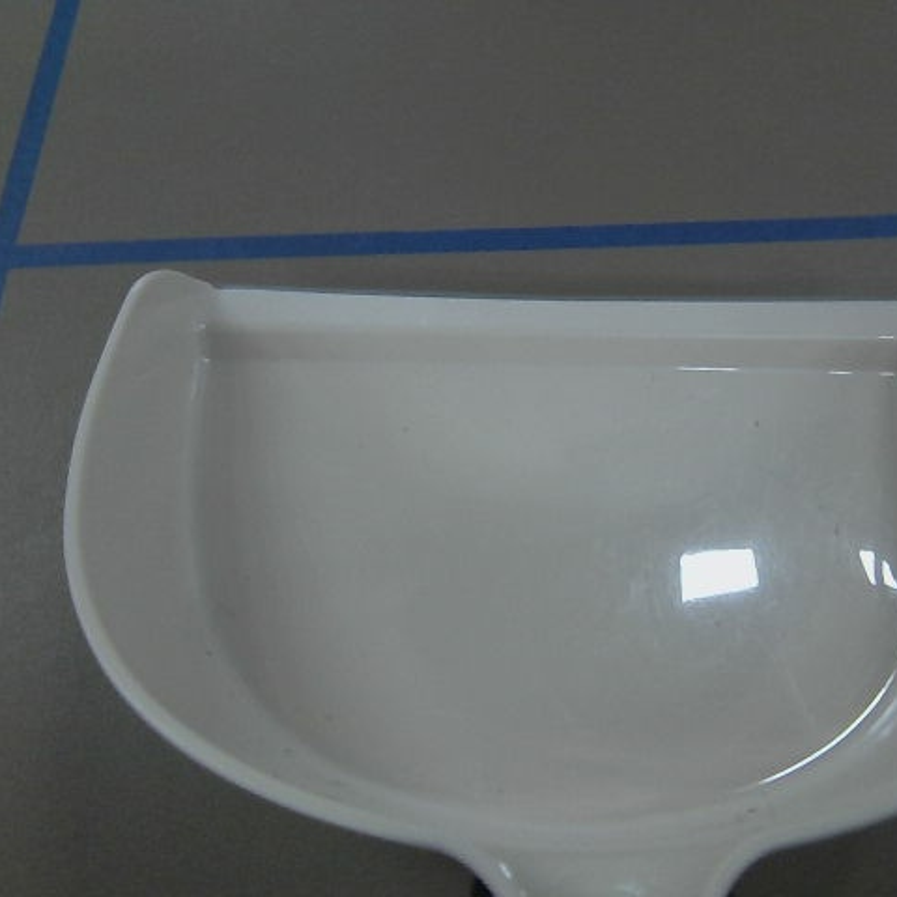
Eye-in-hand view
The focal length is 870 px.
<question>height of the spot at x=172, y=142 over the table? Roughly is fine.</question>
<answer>Its height is 0 centimetres.</answer>
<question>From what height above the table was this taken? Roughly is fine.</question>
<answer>The camera is at 25 centimetres.</answer>
